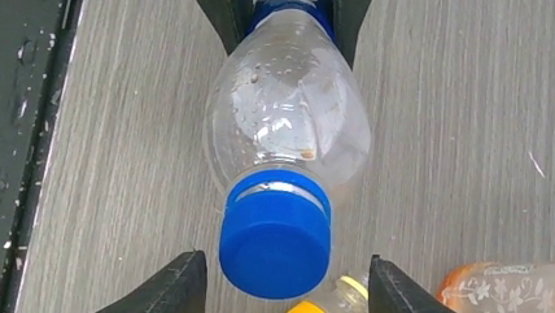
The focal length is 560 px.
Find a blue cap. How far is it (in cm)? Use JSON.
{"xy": [274, 237], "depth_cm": 14.2}
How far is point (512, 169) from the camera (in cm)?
46.0
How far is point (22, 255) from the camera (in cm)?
35.8
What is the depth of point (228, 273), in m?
0.148
